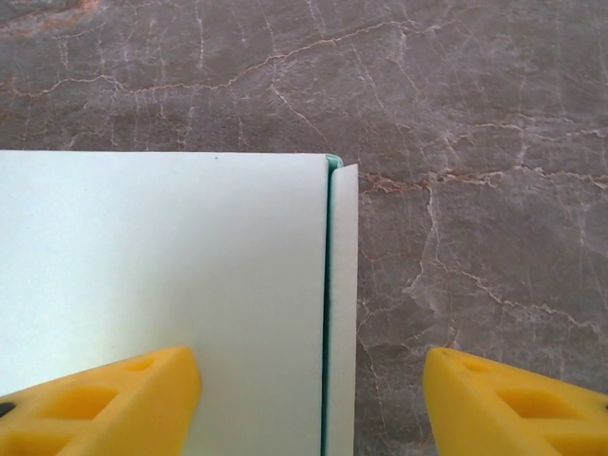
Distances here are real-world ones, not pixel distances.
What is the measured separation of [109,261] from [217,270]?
1.16 inches

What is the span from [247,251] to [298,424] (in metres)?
0.046

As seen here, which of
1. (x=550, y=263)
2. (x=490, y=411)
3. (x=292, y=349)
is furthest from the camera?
(x=550, y=263)

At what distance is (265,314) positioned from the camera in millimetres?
97

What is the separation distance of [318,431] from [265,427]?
0.013 metres

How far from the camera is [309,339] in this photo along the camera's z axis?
3.75 inches

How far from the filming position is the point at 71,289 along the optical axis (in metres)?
0.099

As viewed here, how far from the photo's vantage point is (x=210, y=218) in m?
0.100

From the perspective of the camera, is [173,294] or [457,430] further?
[173,294]

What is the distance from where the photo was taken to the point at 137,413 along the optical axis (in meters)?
0.066

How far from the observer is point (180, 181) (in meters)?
0.101

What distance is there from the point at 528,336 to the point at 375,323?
0.175 feet

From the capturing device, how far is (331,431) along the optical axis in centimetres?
9.3

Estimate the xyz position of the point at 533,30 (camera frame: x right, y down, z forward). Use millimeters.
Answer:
(87, -75, 142)

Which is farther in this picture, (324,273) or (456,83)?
(456,83)

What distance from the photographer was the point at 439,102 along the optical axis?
14.1cm

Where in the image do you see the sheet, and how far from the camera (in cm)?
[161, 256], 9.9 cm

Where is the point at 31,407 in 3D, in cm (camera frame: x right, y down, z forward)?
(-4.8, 3.1, 6.4)
